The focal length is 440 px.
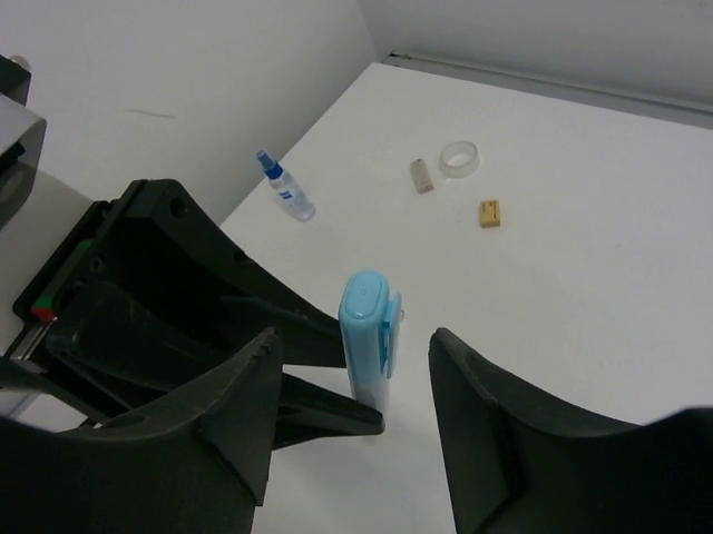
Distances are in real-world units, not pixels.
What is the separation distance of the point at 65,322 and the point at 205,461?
81mm

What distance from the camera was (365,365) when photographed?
15.3 centimetres

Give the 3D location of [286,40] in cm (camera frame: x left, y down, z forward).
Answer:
(13.3, -40.6, 76.9)

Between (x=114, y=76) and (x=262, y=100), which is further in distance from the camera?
(x=262, y=100)

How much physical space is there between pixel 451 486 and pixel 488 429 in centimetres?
4.4

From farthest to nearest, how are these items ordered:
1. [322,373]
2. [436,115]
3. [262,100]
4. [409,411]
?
[262,100]
[436,115]
[322,373]
[409,411]

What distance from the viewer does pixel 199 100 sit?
2.328ft

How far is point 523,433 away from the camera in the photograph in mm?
65

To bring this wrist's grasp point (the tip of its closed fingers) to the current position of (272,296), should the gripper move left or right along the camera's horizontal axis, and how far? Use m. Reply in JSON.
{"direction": "left", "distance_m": 0.035}

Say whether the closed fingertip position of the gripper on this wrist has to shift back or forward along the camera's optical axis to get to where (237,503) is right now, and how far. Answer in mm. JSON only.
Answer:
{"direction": "back", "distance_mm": 56}

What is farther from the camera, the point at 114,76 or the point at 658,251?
the point at 114,76

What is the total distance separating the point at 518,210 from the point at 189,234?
444 millimetres

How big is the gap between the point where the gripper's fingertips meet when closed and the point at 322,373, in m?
0.377

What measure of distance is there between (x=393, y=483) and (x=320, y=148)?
519 mm

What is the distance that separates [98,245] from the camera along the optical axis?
0.147 m

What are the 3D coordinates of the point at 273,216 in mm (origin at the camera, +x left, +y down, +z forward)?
(138, -84, 682)

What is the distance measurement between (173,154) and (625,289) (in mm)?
673

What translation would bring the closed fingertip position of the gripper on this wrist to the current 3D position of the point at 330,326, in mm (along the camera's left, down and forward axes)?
(12, 1, 42)

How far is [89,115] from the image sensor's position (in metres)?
0.611

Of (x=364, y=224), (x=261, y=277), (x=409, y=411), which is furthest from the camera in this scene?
(x=364, y=224)

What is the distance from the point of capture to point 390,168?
0.640 metres

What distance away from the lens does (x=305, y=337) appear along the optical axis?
7.60 inches

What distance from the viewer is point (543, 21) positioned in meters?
0.606

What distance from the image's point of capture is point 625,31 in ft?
1.775

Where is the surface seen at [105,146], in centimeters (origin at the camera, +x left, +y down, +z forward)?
(38.1, -18.4, 64.3)

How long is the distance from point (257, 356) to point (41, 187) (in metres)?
0.110

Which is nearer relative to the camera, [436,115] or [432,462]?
[432,462]
